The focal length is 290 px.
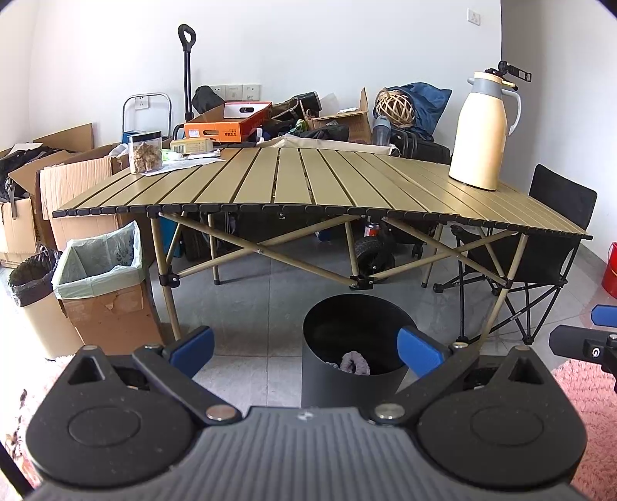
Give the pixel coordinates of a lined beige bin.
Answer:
[33,293]

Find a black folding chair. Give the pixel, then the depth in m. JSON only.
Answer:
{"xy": [540, 251], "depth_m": 0.712}

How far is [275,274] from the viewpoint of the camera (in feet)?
3.706

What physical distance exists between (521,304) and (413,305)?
1.817 feet

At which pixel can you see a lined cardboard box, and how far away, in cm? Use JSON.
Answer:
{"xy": [102, 285], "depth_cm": 47.5}

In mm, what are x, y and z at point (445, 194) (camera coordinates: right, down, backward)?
(284, -130, -533)

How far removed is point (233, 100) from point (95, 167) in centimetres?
77.2

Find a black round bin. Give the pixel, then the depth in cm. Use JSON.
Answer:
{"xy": [353, 347], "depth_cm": 65.8}

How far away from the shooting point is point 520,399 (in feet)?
0.175

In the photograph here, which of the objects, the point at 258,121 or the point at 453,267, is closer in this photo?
the point at 258,121

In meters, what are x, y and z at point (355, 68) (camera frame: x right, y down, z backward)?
(0.241, -0.943, -1.202)

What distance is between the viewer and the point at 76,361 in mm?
67

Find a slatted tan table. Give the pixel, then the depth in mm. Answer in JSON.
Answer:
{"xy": [309, 181], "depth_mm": 519}

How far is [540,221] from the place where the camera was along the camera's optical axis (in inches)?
18.30

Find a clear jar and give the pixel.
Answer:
[145,152]

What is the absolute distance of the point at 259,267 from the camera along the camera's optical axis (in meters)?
1.169

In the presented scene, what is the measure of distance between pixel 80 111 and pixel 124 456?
187.0 cm

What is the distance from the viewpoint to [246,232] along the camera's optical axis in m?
1.439

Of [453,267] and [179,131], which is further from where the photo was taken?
[453,267]

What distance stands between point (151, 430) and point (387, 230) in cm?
105.7

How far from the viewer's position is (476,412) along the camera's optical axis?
53mm

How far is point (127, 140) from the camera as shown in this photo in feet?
3.702

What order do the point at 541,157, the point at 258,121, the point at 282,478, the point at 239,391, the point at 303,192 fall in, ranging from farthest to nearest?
1. the point at 541,157
2. the point at 258,121
3. the point at 239,391
4. the point at 303,192
5. the point at 282,478
